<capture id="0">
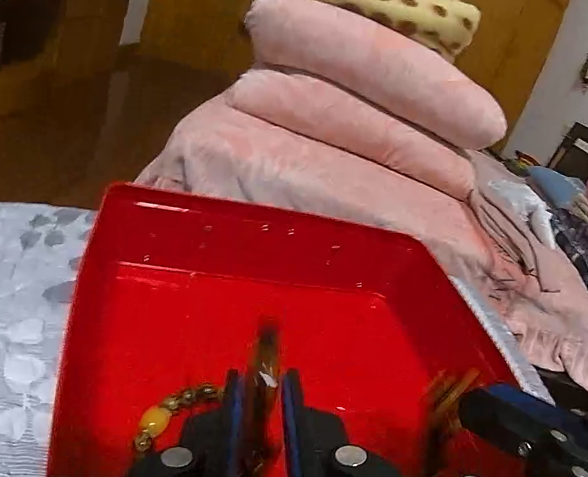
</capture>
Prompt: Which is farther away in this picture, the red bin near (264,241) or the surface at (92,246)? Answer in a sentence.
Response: From the camera's viewpoint, the farther of the red bin near (264,241) and the surface at (92,246) is the red bin near (264,241).

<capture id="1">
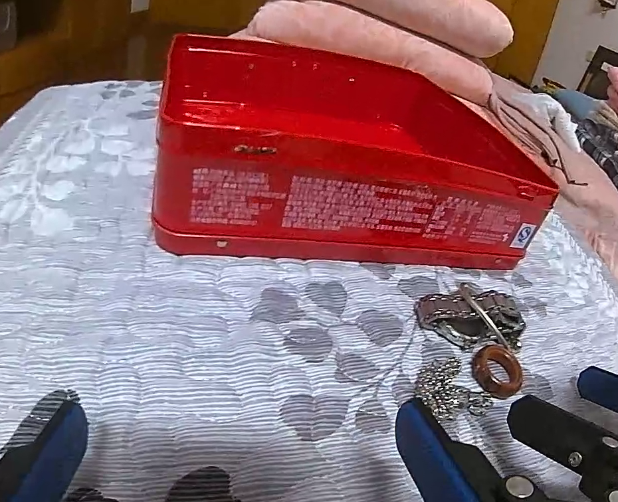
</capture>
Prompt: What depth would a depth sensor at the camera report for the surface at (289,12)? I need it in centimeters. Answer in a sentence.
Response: The surface at (289,12) has a depth from the camera of 87.2 cm.

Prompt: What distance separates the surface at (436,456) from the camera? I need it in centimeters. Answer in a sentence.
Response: In this image, the depth of the surface at (436,456) is roughly 8.7 cm.

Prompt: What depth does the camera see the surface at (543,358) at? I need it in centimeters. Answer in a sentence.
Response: The distance between the lens and the surface at (543,358) is 20.5 cm.

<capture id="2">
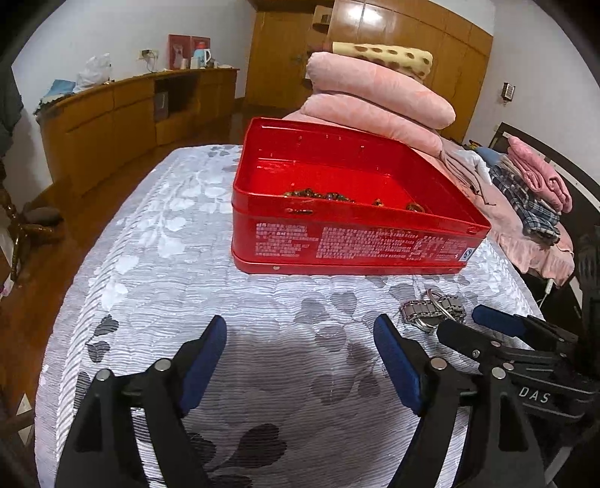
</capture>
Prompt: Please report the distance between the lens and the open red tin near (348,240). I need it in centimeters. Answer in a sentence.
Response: The distance between the lens and the open red tin near (348,240) is 16.0 cm.

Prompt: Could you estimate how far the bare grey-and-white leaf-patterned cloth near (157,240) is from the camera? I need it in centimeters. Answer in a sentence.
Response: Looking through the camera, the bare grey-and-white leaf-patterned cloth near (157,240) is about 17.9 cm away.

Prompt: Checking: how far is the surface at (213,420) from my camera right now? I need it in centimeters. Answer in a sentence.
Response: The camera depth at the surface at (213,420) is 9.5 cm.

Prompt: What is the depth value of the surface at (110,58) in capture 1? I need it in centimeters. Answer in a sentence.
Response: The depth of the surface at (110,58) in capture 1 is 203.1 cm.

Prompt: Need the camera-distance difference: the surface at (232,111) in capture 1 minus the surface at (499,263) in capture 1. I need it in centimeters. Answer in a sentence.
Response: Taking the surface at (499,263) in capture 1 as the reference, the surface at (232,111) in capture 1 is farther away by 10.3 cm.

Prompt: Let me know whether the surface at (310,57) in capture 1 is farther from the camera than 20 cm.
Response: yes

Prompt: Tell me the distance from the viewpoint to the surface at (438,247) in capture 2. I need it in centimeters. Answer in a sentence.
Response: The distance between the camera and the surface at (438,247) in capture 2 comes out to 17.9 cm.

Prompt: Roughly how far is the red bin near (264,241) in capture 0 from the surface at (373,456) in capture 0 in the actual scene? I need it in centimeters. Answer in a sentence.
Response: distance from the red bin near (264,241) in capture 0 to the surface at (373,456) in capture 0 is roughly 22.3 cm

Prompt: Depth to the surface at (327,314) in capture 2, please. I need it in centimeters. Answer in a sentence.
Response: Looking through the camera, the surface at (327,314) in capture 2 is about 16.0 cm away.

